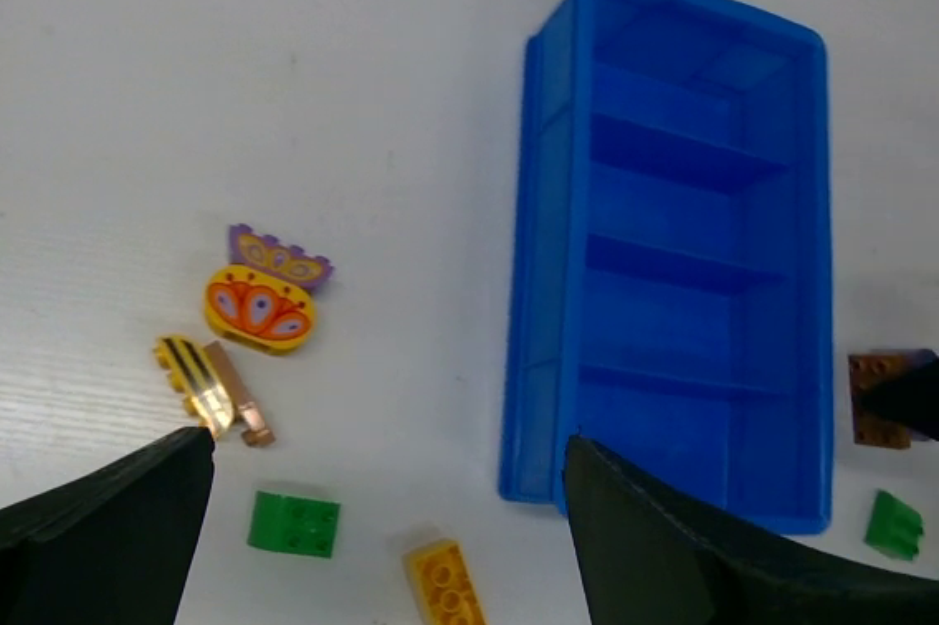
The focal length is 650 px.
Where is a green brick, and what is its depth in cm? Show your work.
Pixel: (290, 524)
Edge pixels: (253, 519), (336, 531)
Size in pixels = √((336 - 253)² + (531 - 519)²) = 84 px
Actual size ≈ 4.8 cm
Depth = focal length × actual size / size in pixels = 650 × 4.8 / 84 = 37.1 cm
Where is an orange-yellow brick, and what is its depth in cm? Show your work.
Pixel: (448, 604)
Edge pixels: (418, 609), (473, 589)
Size in pixels = √((473 - 418)² + (609 - 589)²) = 59 px
Actual size ≈ 3.5 cm
Depth = focal length × actual size / size in pixels = 650 × 3.5 / 59 = 38.6 cm
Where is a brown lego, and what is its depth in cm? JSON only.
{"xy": [875, 435], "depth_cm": 49.5}
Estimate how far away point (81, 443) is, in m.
0.355
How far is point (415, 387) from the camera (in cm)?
41.7
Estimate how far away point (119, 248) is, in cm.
37.3
